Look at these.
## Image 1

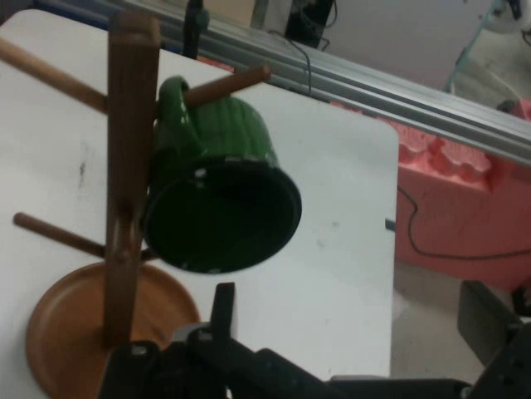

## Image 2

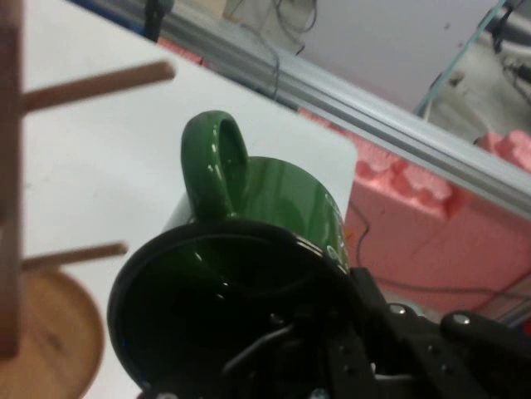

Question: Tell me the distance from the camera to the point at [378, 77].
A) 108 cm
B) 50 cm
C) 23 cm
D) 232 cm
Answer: A

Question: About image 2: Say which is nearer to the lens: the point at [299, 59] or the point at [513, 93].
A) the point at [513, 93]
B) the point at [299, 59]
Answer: B

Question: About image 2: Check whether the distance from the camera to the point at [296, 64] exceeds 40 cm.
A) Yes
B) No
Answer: A

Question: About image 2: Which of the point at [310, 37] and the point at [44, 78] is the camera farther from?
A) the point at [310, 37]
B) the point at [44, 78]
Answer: A

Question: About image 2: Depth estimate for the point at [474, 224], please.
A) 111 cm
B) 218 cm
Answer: A

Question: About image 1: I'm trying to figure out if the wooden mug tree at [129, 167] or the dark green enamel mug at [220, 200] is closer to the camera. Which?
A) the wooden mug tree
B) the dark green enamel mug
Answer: A

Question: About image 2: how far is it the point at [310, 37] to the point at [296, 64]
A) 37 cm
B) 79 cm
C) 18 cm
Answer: C

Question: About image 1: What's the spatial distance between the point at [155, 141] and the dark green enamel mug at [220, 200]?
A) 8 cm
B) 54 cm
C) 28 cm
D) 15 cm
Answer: A

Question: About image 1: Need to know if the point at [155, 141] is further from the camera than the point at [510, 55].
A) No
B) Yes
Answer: A

